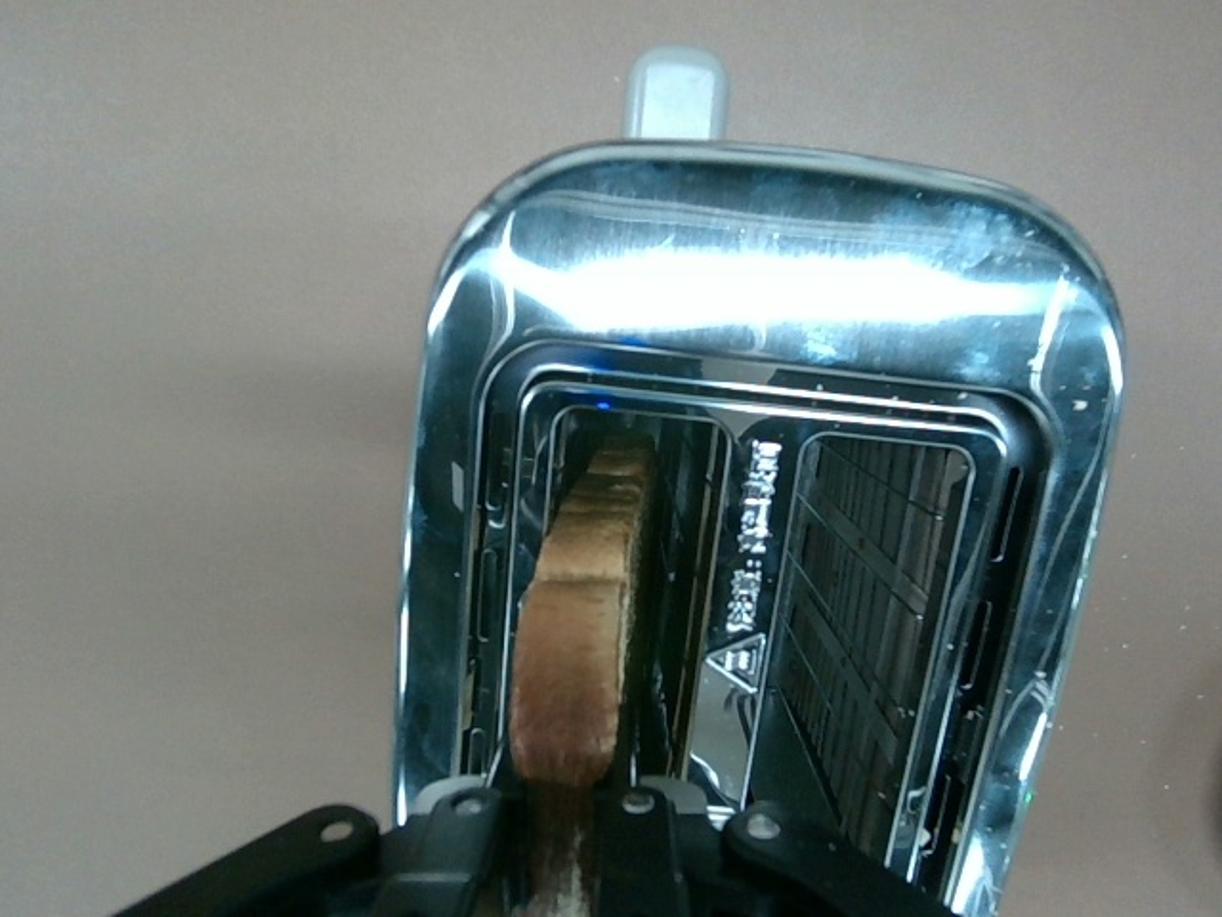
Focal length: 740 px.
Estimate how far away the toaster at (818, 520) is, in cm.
16.2
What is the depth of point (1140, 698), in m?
0.366
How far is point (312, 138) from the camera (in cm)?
31.4
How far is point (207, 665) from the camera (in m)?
0.366
